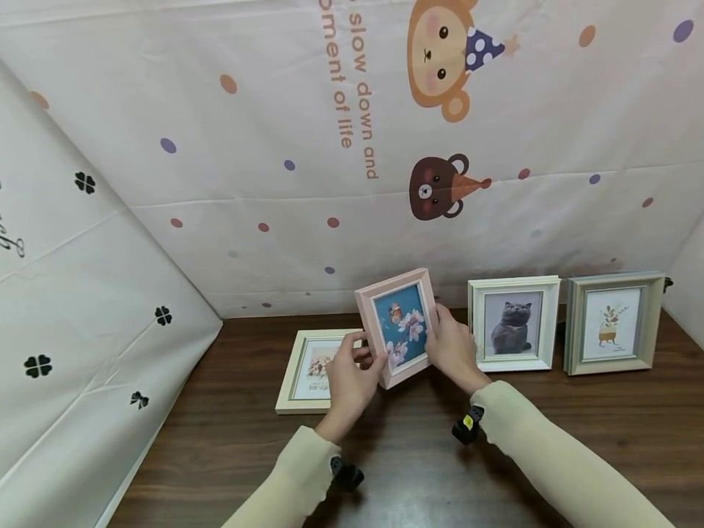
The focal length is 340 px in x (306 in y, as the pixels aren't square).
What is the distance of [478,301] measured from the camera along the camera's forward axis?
57.1 cm

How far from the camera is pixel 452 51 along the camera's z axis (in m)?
0.373

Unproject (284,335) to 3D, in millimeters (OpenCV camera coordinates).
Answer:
(-152, 181, 787)

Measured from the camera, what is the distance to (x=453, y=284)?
0.695 metres

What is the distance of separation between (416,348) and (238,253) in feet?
1.241

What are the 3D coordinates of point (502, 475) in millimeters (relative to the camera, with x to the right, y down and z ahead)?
(218, 341, 479)

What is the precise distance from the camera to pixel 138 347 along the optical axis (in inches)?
23.80

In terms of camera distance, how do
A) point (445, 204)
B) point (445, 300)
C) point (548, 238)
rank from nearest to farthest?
point (445, 204) → point (548, 238) → point (445, 300)

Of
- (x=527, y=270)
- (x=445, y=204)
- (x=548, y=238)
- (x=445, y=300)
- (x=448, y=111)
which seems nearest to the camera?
(x=448, y=111)

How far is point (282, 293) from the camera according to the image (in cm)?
74.3

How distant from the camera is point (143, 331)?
614mm

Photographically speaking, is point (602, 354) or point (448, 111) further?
point (602, 354)

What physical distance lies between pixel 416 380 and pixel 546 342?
0.245 meters

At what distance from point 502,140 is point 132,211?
1.907 ft

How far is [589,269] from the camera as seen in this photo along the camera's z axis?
641mm

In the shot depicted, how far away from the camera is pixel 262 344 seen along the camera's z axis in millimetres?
768

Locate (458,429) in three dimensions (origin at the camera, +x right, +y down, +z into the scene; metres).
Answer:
(0.150, 0.259, 0.469)

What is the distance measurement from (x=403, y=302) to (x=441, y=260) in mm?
119

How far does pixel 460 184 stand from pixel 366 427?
0.470 m

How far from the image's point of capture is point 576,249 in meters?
0.604

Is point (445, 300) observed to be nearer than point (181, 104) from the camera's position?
No

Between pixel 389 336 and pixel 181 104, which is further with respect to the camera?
pixel 389 336

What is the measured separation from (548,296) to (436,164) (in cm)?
31.7
